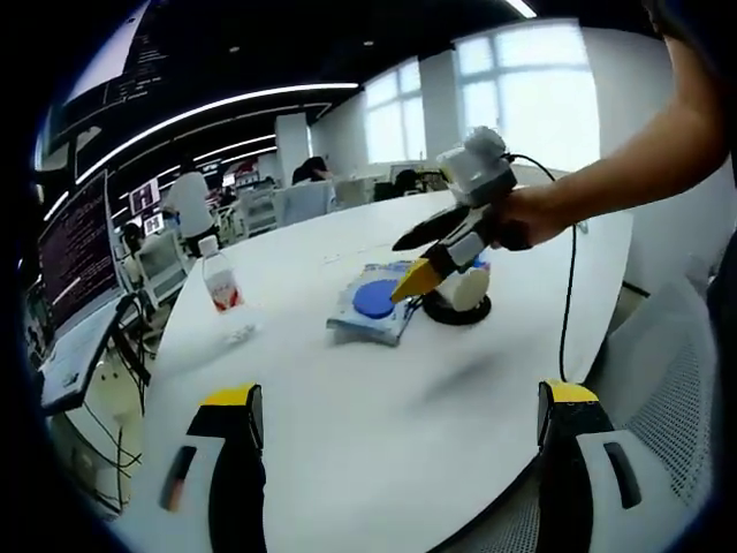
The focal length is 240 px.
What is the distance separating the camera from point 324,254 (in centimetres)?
65.8

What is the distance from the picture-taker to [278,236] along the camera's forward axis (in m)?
0.904

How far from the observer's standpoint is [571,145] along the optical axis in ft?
5.009

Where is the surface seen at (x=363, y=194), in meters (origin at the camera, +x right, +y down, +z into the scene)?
(-0.384, -1.219, 3.145)

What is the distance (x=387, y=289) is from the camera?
43.2 centimetres

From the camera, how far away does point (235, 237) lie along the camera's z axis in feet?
9.295

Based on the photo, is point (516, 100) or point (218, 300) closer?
point (218, 300)

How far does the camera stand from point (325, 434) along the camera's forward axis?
21.0 centimetres

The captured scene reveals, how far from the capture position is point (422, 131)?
10.196 ft

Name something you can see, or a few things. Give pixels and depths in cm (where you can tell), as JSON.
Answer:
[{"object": "black cable", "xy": [568, 298]}, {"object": "mesh chair", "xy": [674, 392]}, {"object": "clear water bottle", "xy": [219, 281]}, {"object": "white table", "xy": [346, 438], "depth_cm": 20.7}, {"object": "flat white-and-blue pack", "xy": [371, 302], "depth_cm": 40.2}]

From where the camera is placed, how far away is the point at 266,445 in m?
0.193

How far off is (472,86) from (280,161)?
455.9 cm

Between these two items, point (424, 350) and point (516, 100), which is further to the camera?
point (516, 100)

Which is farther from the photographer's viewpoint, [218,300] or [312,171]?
[312,171]

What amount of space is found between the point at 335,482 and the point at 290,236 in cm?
87.6

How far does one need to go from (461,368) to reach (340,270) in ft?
1.214

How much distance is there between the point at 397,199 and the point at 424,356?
1.121 meters

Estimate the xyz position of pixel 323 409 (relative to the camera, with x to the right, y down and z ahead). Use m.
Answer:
(-0.077, 0.140, 0.239)
